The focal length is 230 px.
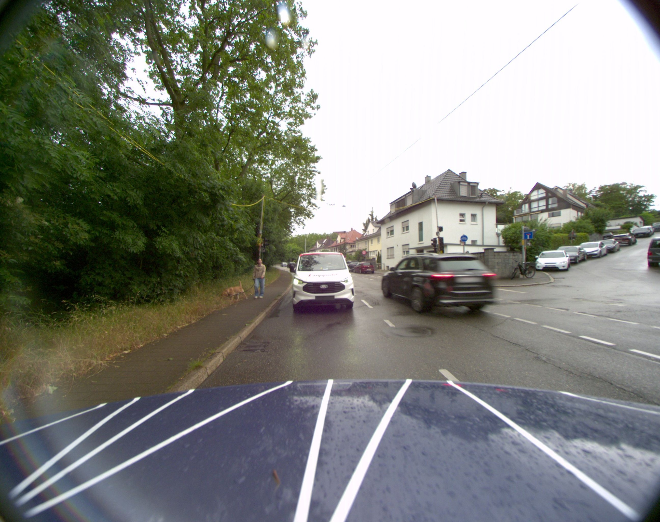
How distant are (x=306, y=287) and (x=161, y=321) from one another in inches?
139

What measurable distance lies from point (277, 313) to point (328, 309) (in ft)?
5.73

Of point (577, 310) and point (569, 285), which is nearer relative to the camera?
point (577, 310)

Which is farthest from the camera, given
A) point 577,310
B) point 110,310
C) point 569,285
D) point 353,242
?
point 353,242

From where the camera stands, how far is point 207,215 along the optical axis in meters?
6.32

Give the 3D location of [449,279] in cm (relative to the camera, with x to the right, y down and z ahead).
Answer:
(273, 37, 534)

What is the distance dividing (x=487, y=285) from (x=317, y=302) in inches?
164

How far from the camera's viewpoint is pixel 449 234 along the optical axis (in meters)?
24.2

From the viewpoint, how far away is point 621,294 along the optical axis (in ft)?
29.5

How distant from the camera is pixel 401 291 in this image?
7.88m

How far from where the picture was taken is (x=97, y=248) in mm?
4644

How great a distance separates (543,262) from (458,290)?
1824cm

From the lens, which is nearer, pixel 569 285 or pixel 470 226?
pixel 569 285

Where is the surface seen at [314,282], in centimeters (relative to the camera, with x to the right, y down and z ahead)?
(-49, 54, 690)

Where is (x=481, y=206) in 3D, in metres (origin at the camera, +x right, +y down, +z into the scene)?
(16.25, -6.18, 25.02)

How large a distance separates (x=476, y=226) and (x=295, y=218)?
2129cm

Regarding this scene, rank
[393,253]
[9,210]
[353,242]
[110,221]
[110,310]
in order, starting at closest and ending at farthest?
1. [9,210]
2. [110,221]
3. [110,310]
4. [393,253]
5. [353,242]

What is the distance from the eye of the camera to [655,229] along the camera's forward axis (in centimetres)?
4804

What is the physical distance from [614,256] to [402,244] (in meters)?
20.4

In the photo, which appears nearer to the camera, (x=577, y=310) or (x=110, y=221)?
(x=110, y=221)

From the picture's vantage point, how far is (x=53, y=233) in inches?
146

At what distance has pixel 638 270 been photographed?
51.1 feet

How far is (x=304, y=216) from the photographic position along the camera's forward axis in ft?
84.2
